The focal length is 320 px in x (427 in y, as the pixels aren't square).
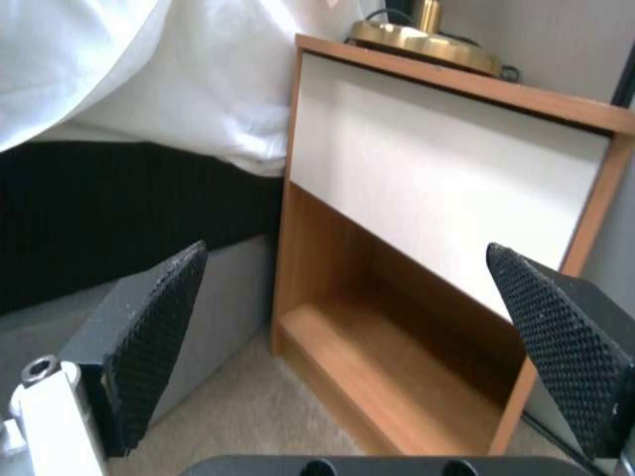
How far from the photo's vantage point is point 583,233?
250 mm

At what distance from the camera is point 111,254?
373 mm

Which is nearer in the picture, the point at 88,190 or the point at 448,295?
the point at 88,190

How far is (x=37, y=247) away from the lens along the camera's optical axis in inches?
12.40

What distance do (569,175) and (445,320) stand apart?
18.90 inches

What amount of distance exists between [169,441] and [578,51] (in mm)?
753

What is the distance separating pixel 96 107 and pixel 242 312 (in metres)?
0.350

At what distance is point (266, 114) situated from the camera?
0.450 metres

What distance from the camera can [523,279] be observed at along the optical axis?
0.101m

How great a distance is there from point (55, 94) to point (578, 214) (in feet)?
1.291

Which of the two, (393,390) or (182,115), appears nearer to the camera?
(182,115)

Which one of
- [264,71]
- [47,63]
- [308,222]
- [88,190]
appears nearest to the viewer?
[47,63]

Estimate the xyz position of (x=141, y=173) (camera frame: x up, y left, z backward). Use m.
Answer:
(0.055, 0.204, -0.369)

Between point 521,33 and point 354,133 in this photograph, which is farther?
point 521,33

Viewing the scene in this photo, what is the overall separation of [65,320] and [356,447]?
1.405ft

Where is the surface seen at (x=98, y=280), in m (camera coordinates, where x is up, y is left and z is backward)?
(-0.038, 0.256, -0.371)

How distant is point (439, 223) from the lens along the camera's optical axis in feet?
1.076

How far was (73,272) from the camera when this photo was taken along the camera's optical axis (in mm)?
348

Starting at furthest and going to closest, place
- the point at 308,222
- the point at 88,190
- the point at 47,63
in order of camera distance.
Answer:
1. the point at 308,222
2. the point at 88,190
3. the point at 47,63

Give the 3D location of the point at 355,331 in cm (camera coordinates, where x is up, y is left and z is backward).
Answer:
(-13.7, -7.1, -62.3)

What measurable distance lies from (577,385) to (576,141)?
0.219 m

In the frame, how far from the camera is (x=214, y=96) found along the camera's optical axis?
1.286ft

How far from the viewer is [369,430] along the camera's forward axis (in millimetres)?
503
